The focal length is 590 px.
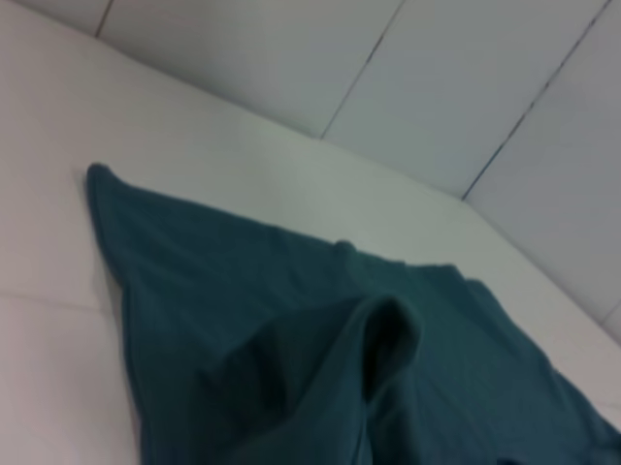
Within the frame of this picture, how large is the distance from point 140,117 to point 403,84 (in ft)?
1.707

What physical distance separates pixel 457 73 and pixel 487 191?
262 millimetres

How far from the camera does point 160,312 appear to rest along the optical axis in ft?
1.255

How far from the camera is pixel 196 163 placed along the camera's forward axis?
0.637 metres

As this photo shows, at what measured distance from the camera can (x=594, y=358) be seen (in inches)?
31.23

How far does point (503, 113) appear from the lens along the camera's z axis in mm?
1135

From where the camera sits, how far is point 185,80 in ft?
2.921

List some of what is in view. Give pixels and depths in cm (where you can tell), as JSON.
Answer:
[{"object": "worktop", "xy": [49, 388], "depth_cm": 29.0}, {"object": "blue shirt", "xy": [292, 321]}]

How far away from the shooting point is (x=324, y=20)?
2.999 feet

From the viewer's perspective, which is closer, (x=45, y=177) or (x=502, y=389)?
(x=45, y=177)

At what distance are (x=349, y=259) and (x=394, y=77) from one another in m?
0.501

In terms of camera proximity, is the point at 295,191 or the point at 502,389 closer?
the point at 502,389

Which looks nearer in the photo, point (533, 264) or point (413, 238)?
point (413, 238)

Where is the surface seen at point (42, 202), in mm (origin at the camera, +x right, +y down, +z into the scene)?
(-186, -24, 424)

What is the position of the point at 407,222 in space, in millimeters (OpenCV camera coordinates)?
(152, -21, 875)

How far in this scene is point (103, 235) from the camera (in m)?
0.421

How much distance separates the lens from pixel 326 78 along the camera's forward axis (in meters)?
0.969

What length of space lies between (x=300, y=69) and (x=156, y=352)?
0.690 m
